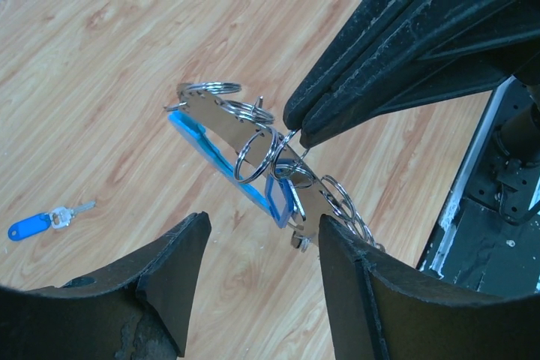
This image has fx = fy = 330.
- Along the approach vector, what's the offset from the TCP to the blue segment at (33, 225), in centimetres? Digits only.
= 11.5
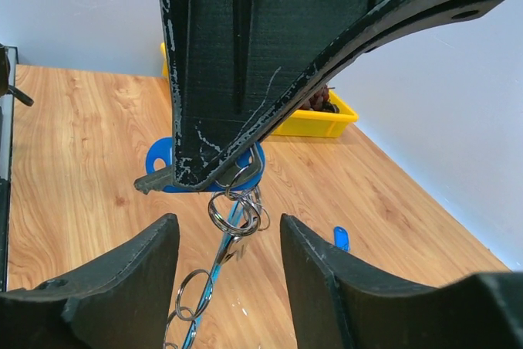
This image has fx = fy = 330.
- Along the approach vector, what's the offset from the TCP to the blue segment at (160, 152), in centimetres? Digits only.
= 1.0
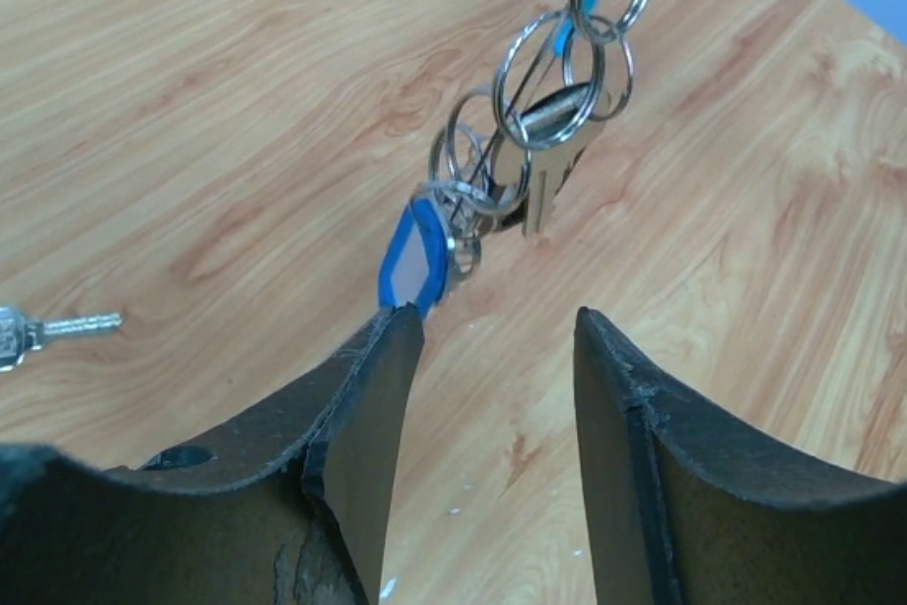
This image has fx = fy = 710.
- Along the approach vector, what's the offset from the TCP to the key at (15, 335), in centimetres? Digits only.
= 5.7
